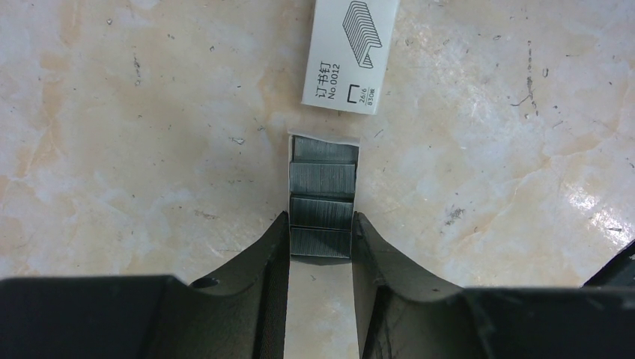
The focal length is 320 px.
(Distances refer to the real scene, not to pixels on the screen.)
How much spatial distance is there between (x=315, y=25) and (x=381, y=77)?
0.104ft

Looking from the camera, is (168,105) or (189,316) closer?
(189,316)

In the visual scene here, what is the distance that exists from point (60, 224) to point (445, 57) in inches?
7.63

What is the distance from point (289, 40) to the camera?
0.137 m

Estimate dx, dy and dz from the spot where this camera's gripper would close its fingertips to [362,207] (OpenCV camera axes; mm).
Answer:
(19, -6, 4)

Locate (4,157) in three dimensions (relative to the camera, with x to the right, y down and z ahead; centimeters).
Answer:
(-14.5, -1.0, 14.6)

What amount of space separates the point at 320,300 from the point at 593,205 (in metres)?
0.141

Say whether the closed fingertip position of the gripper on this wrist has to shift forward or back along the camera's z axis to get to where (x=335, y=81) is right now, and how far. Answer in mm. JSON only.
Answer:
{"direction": "back", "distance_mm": 24}

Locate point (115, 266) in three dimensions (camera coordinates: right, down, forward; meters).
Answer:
(-0.102, 0.043, 0.158)

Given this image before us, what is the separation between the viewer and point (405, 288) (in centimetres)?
6.7

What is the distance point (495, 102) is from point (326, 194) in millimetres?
86

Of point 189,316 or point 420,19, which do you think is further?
point 420,19

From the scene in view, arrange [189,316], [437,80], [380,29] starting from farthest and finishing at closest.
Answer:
[437,80], [380,29], [189,316]

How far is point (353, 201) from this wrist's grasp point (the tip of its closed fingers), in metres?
0.019

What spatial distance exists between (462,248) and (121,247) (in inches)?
6.54

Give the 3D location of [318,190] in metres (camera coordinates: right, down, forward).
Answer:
(-0.002, 0.005, 0.137)

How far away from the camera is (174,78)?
140 mm

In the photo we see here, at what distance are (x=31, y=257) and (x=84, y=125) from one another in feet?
0.239

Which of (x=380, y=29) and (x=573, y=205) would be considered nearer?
(x=380, y=29)

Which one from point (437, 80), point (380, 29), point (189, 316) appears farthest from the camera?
point (437, 80)

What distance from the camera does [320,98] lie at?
12.9 cm

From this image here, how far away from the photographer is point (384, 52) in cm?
12.2

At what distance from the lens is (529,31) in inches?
5.41

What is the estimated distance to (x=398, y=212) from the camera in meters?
0.154

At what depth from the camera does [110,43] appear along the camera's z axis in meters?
0.136

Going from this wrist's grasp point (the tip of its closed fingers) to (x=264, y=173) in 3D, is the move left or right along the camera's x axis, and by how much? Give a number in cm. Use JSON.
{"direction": "left", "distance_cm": 2.7}

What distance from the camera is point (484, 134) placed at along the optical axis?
0.147 metres
